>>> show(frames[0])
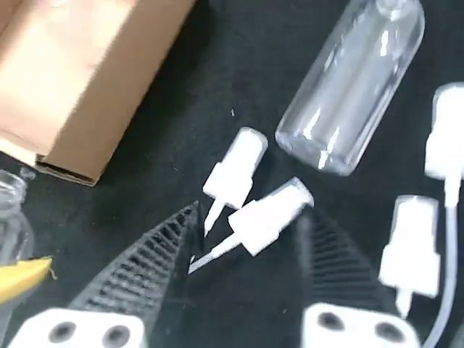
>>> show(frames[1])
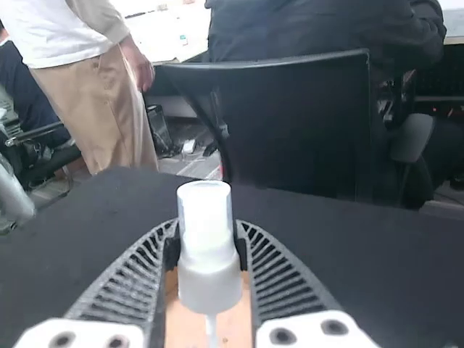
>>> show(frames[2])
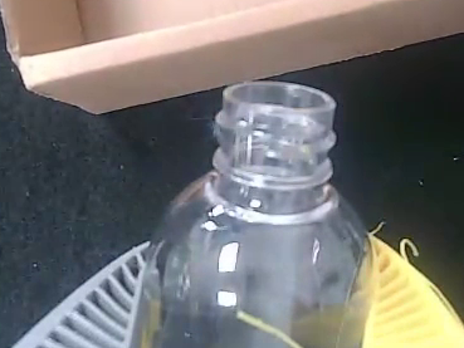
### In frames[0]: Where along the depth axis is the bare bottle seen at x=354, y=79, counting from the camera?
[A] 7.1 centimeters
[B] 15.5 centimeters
[B] 15.5 centimeters

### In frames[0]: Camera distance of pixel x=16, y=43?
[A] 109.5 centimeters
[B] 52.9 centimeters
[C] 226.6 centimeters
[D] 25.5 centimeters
[D] 25.5 centimeters

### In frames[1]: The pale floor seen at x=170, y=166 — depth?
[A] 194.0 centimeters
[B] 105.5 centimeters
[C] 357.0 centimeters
[A] 194.0 centimeters

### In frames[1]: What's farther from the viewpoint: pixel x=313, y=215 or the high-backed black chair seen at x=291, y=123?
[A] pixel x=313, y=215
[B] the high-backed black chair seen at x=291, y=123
[B] the high-backed black chair seen at x=291, y=123

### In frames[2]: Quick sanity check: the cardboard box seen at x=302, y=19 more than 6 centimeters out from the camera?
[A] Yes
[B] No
[A] Yes

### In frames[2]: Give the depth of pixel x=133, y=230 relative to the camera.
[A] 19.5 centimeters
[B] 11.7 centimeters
[A] 19.5 centimeters

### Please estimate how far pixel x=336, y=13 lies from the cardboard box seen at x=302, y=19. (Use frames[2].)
0.8 centimeters.

